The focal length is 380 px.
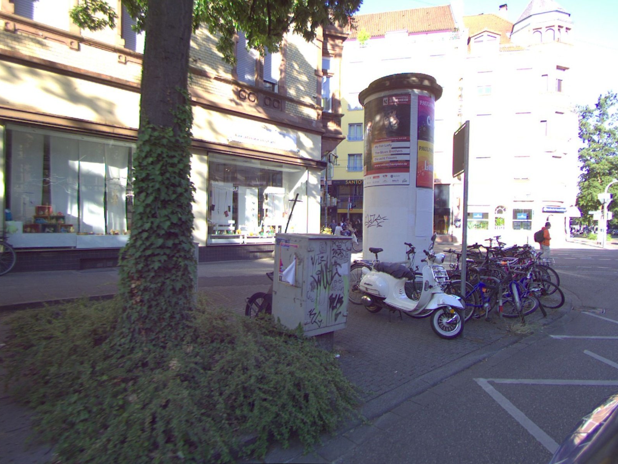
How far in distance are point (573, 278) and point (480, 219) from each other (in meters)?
29.1

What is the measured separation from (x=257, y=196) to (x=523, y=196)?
26702 mm

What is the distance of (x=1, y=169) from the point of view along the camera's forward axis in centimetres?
771

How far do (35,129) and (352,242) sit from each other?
8.12 meters

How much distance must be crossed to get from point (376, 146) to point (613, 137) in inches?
2521

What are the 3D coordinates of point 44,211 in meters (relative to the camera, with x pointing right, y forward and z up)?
(-6.08, 8.48, 0.45)

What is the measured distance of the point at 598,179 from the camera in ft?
186

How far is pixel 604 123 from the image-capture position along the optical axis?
5563 centimetres

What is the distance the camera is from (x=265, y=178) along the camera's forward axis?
60.3ft

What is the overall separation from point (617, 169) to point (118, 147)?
69.4 meters

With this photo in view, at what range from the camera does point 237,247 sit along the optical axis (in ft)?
39.1

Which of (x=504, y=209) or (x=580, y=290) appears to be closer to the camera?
(x=580, y=290)

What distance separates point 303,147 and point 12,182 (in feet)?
28.6

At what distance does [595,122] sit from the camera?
58.9 metres

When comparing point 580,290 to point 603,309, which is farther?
point 580,290

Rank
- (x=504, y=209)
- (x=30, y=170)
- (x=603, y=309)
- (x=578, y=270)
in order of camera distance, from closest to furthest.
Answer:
(x=603, y=309), (x=30, y=170), (x=578, y=270), (x=504, y=209)

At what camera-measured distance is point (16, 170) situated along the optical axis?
27.4 feet

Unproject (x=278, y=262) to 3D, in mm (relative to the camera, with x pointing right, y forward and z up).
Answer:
(-344, 4217, -323)

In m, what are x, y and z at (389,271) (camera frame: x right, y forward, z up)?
(1.22, 5.96, -0.58)

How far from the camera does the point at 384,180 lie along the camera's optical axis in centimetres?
751

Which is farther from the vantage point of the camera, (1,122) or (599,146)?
(599,146)

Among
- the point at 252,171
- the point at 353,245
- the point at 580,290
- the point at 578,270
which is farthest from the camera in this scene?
the point at 252,171

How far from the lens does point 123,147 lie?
9.99 metres
